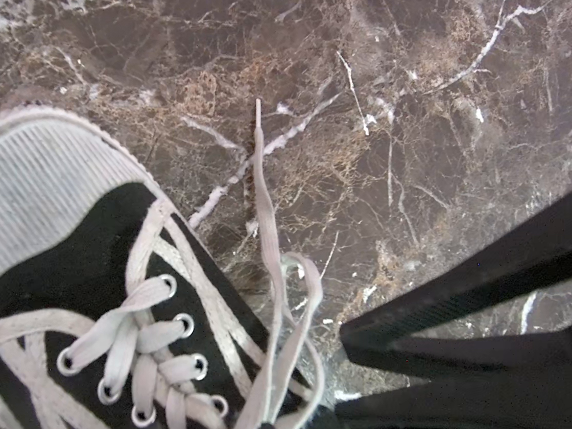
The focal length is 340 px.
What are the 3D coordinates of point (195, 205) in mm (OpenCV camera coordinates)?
(-48, -4, 173)

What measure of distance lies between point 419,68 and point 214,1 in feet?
0.548

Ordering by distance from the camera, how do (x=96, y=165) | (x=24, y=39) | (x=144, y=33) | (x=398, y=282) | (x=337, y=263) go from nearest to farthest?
(x=96, y=165) → (x=24, y=39) → (x=144, y=33) → (x=337, y=263) → (x=398, y=282)

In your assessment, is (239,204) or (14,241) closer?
(14,241)

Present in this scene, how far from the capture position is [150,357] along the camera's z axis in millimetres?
111

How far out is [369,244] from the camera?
0.237 meters

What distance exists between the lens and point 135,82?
16.6 cm

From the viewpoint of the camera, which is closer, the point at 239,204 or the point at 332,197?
the point at 239,204

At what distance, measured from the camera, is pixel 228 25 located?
0.205 m

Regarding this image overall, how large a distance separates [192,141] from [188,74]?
0.035 metres

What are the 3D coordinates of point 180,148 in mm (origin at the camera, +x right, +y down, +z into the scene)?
(-56, -32, 174)

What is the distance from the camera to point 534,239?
0.311 ft

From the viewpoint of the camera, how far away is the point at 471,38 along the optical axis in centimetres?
34.4

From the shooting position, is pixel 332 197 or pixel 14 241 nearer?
pixel 14 241

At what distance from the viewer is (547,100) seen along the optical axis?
1.307 feet

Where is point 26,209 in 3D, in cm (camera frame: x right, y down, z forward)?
(-8.5, -0.2, 9.8)

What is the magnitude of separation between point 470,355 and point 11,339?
0.139 meters

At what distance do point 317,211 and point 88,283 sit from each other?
14.1 centimetres

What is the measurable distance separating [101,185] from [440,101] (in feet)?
0.892

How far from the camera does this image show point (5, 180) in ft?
0.313

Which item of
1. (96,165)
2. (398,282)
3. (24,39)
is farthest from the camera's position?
(398,282)

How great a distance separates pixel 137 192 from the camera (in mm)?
121

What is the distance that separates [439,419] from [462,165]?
260mm
